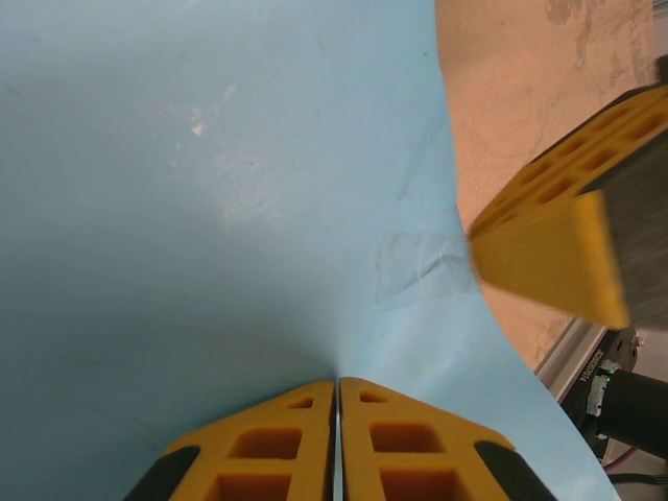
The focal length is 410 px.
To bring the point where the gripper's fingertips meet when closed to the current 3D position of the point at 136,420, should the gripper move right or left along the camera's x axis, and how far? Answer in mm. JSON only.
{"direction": "left", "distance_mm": 31}

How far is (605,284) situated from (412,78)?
0.065 meters

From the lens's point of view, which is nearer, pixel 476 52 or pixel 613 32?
pixel 476 52

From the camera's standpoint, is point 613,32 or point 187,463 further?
point 613,32

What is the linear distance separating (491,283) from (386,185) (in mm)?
51

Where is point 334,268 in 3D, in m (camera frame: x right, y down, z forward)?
(0.001, 0.004, 0.084)

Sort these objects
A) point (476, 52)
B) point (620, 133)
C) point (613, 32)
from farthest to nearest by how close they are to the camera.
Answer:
point (613, 32) > point (476, 52) > point (620, 133)

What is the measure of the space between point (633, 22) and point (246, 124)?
0.453 m

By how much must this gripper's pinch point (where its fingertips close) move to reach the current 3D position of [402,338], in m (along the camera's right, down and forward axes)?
(0.017, -0.012, 0.006)

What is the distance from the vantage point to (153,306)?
0.206 feet

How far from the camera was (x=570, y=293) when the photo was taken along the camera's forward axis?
10.0cm

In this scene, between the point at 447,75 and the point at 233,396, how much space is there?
20.0cm

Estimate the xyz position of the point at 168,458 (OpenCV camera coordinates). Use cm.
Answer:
(-2.4, 3.2, 6.1)

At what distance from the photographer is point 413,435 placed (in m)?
0.071

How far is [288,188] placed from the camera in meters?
0.075

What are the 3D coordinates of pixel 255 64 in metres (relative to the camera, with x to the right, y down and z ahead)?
(-0.012, -0.030, 0.067)

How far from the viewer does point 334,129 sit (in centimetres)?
8.0

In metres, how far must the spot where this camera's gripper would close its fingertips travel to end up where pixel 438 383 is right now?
0.031

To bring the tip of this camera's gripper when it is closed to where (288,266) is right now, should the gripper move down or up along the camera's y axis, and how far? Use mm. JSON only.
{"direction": "up", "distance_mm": 31}

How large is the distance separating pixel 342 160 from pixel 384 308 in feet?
0.116

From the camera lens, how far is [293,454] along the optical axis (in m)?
0.071

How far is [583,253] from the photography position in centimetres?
9.3

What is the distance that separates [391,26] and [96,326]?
7.9 cm

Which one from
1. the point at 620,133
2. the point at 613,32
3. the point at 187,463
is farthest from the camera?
the point at 613,32

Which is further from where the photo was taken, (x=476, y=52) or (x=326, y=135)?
(x=476, y=52)

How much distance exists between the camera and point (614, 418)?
34.9 cm

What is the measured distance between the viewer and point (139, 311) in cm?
6.2
